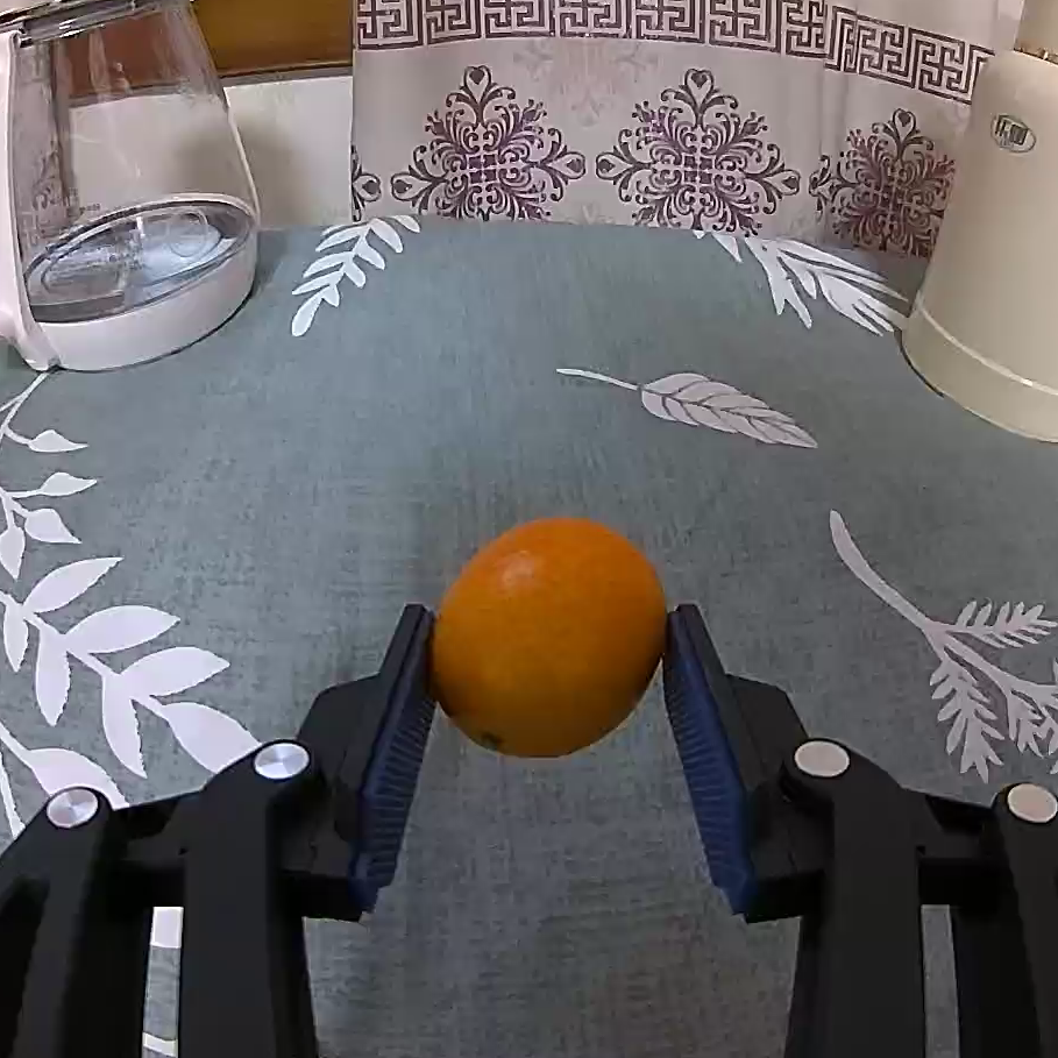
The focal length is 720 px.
Estimate the large orange's real width, not how big it looks in the image. Reply in plain English. -> 1.4 inches wide.
